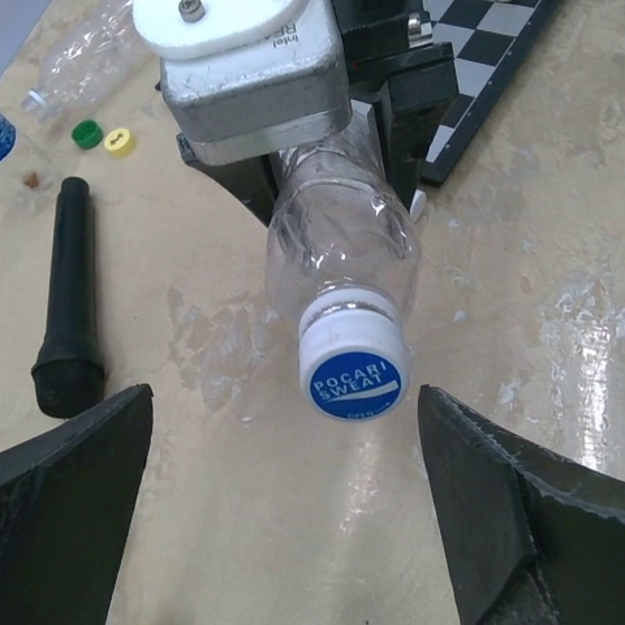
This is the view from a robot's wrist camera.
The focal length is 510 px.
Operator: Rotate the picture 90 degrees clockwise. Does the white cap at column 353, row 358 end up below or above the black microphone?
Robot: below
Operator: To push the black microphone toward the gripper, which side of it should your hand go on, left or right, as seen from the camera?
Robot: left
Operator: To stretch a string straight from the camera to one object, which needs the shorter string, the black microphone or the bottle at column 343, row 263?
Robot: the bottle
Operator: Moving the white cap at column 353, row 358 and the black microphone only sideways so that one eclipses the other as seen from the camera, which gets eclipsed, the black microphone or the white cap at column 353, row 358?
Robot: the black microphone
